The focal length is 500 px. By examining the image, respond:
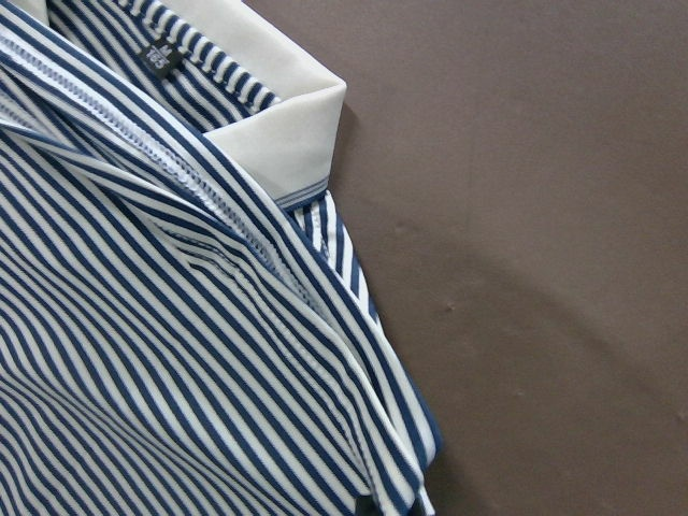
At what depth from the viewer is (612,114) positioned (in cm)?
18.4

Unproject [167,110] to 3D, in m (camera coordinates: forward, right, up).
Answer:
(0.205, -0.074, 0.060)

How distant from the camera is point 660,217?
7.10 inches

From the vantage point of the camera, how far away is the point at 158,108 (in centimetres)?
18.6

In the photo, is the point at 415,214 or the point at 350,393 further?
the point at 415,214

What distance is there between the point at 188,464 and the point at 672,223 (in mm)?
199

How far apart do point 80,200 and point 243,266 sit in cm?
7.2

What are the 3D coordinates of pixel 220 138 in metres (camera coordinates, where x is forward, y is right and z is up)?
(0.192, -0.048, 0.046)

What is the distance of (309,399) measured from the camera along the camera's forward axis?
181 millimetres

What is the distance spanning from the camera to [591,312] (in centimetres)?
18.3

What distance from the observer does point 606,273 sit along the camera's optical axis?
183 mm

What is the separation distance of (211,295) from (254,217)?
0.114 feet

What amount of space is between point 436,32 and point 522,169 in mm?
63

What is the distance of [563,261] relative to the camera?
0.18m

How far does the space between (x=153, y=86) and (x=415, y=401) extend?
163mm

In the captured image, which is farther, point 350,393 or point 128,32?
point 128,32

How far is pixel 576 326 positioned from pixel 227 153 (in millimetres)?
147

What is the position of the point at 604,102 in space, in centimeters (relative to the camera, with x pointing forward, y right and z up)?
(18.4, 9.6, 5.7)

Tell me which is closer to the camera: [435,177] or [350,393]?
[350,393]

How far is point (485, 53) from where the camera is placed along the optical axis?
0.19 m

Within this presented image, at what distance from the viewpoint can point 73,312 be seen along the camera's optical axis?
19.6 centimetres
